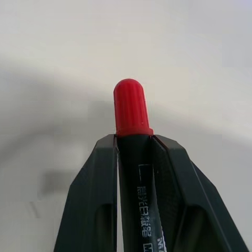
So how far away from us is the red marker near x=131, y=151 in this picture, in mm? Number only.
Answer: 93
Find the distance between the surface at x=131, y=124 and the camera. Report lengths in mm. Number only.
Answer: 98
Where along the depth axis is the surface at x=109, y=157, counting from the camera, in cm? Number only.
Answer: 7.3
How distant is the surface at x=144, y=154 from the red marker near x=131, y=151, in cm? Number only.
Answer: 0.5
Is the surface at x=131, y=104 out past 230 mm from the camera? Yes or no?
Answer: No
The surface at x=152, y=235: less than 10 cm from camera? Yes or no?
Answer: Yes
